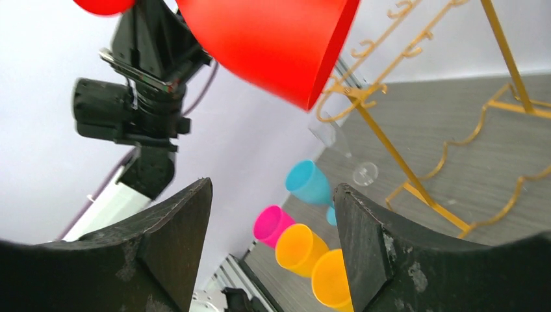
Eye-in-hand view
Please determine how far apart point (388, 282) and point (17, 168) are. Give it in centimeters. 81.0 centimeters
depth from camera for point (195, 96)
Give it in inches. 30.1 inches
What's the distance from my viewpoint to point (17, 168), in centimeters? 61.5 centimeters
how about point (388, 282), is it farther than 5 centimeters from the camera Yes
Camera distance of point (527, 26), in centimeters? 53.4 centimeters
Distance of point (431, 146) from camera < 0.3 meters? No
